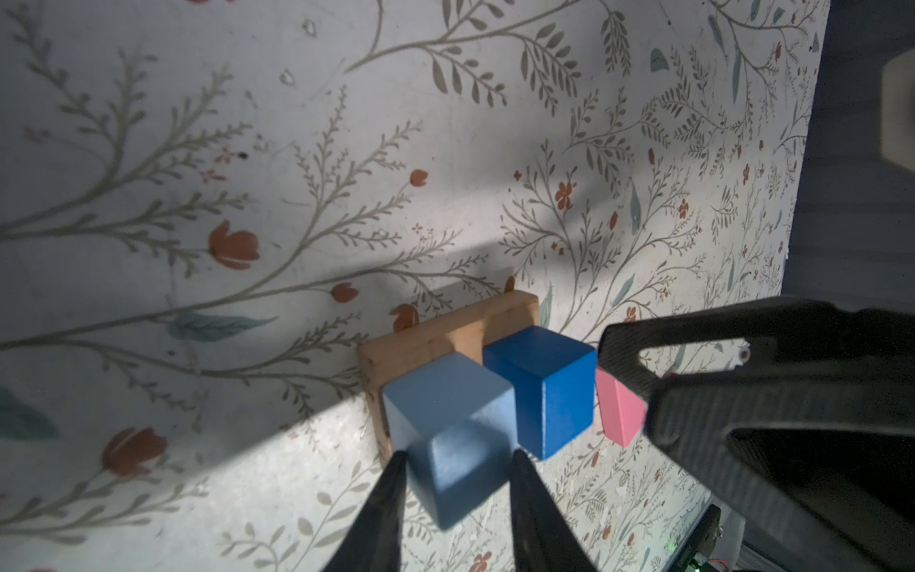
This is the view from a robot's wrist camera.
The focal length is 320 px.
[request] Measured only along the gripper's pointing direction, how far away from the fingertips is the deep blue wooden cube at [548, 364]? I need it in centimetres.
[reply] 2.4
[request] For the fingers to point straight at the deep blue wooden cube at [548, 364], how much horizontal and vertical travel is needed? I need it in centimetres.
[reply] 3.1 to the right, then 1.7 up
